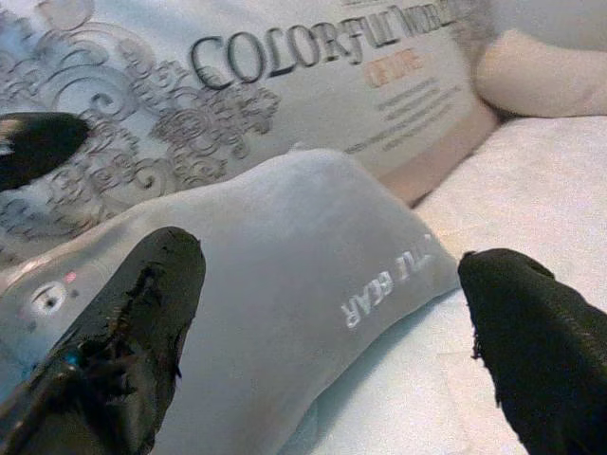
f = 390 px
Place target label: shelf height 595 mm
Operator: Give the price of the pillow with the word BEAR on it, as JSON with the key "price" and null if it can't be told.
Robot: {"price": null}
Operator: Point (294,314) — depth? (Unit: centimeters) No need to be exact.
Robot: 29
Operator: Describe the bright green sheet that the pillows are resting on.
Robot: The sheet is whitish, not green.
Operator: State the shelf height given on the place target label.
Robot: The shelf height given is 595 mm.
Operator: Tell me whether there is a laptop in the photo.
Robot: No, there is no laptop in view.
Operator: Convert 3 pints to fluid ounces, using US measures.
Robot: Three US pints equal 48 US fluid ounces.
Operator: camera to point (417,190) distance pls
(Unit: centimeters) No need to be exact.
Robot: 66
Operator: i need the depth for the pillow near (285,284)
(Unit: centimeters) No need to be exact.
Robot: 30
Operator: Now determine: point (165,318) or point (164,70), which is farther from the camera?
Robot: point (164,70)
